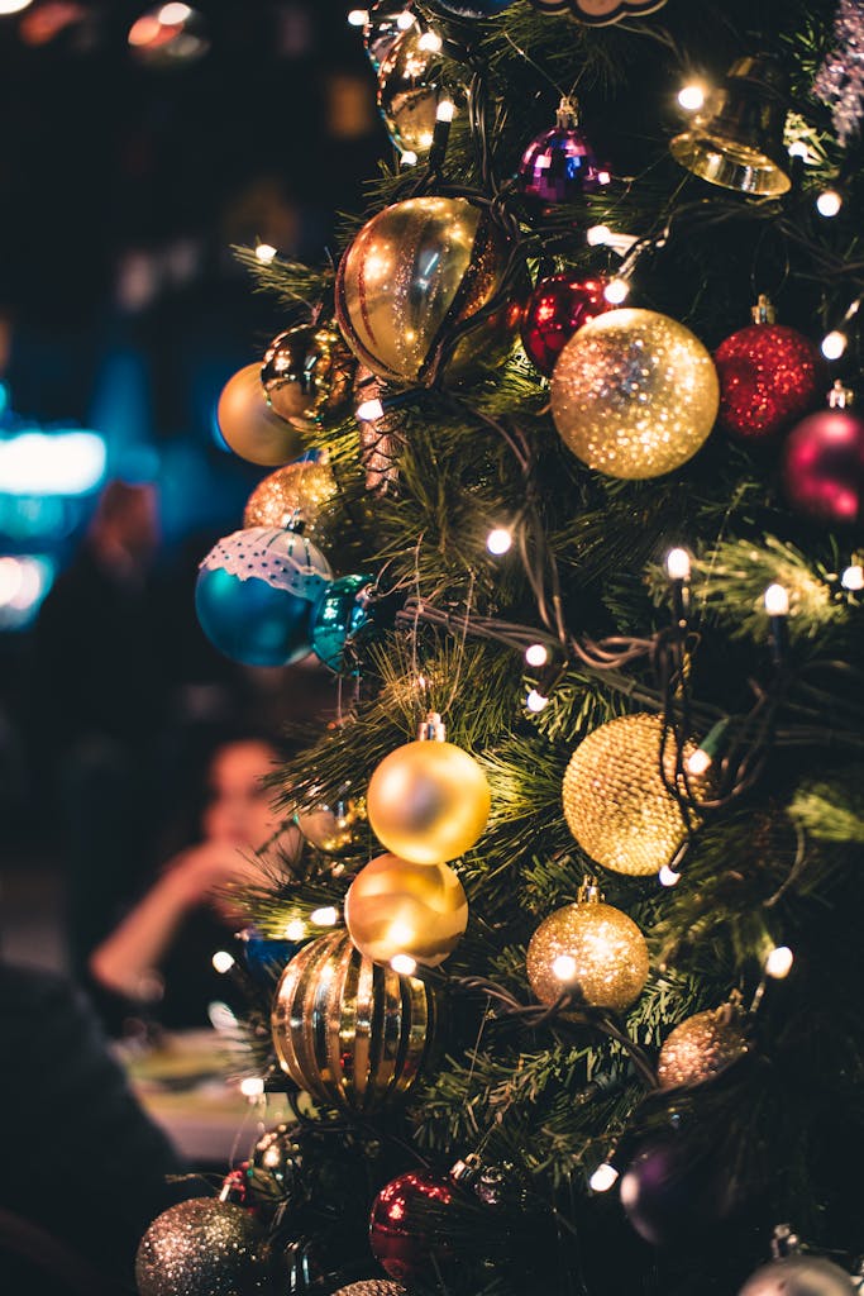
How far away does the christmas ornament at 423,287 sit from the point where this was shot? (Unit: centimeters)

92.0 cm

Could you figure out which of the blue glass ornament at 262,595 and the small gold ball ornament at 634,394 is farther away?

the blue glass ornament

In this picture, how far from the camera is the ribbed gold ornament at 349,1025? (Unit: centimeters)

97.3 cm

